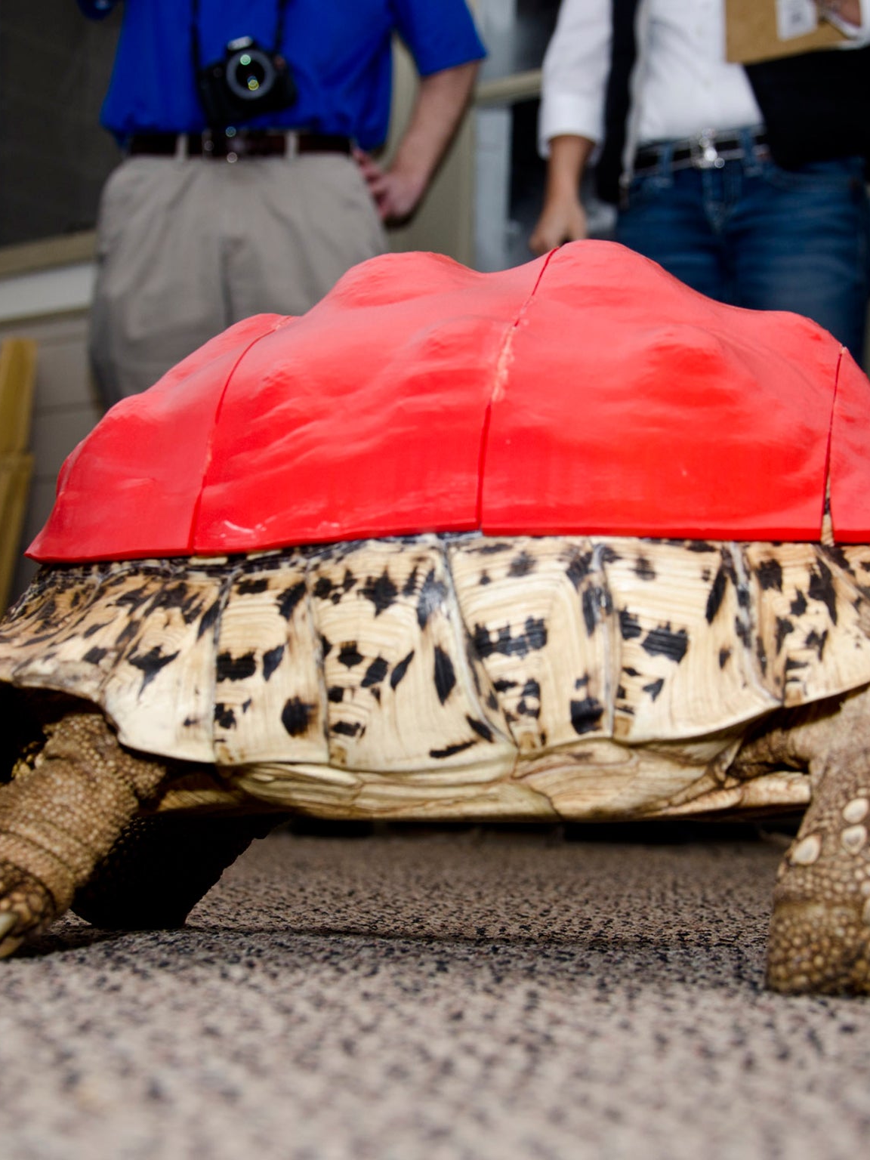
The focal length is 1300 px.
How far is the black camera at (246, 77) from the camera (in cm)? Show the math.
Edge pixels: (197, 97), (289, 67)
Real span ≈ 18.5 cm
Span in the image = sqrt((289 - 197)^2 + (97 - 67)^2) = 97 px
Distance = focal length * real span / span in the image = 1300 * 18.5 / 97 = 247.9 cm
